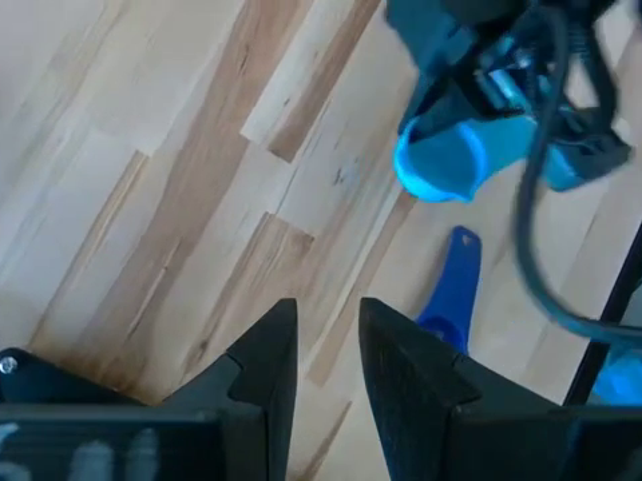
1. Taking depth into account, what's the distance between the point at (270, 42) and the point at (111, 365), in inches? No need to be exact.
10 in.
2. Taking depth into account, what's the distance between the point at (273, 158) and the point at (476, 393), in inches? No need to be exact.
11 in.
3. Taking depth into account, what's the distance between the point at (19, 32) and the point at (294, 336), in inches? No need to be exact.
12 in.
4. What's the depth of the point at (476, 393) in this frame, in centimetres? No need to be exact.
6 cm.
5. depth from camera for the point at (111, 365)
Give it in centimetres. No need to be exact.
29 cm.
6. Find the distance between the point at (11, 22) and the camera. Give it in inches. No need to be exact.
11 in.
